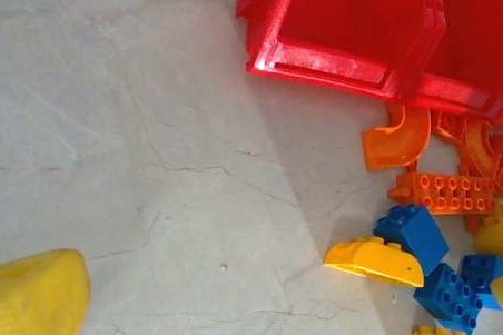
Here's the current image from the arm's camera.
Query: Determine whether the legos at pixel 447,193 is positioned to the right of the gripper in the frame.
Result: Yes
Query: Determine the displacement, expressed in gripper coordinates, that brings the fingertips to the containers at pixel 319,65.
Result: 1.2 cm right; 3.2 cm down; 21.1 cm forward
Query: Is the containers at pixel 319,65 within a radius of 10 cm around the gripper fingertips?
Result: No
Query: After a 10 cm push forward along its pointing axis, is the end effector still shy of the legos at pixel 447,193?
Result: Yes
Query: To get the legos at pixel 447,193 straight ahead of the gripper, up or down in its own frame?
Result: Down
